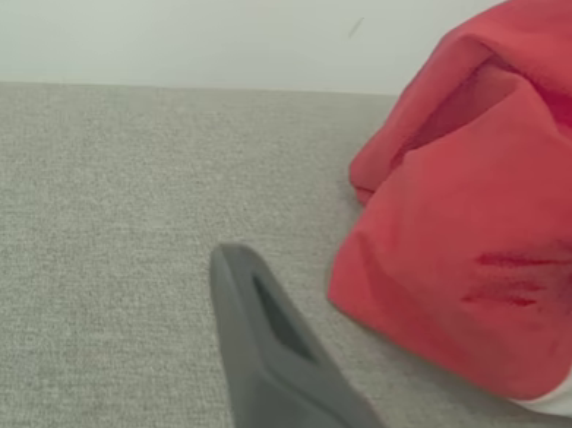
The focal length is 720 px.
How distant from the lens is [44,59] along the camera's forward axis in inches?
22.97

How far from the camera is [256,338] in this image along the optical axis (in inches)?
3.61

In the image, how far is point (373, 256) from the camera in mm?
264

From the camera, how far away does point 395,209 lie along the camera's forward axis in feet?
0.889

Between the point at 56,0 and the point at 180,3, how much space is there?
0.343 ft

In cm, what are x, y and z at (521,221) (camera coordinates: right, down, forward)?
(6.5, 0.3, 22.9)

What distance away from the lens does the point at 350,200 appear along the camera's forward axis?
0.344 meters

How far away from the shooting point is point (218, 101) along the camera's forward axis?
1.437 ft

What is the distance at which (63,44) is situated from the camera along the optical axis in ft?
1.914

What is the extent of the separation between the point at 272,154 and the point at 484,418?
0.575 ft

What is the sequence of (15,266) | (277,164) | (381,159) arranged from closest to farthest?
(15,266) → (381,159) → (277,164)

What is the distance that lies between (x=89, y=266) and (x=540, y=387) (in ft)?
0.501

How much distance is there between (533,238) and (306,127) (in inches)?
8.24

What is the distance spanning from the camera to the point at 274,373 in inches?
3.41

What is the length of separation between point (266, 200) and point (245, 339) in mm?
238

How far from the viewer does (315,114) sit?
441mm

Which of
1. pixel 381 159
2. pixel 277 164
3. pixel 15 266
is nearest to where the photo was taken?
pixel 15 266

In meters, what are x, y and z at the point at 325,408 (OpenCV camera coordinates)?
(0.004, 0.022, 0.082)

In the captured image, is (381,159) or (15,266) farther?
(381,159)

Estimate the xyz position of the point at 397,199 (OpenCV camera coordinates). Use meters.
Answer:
(0.038, -0.005, 0.276)

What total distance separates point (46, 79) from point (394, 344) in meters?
0.437

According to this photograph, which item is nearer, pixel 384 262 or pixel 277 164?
pixel 384 262
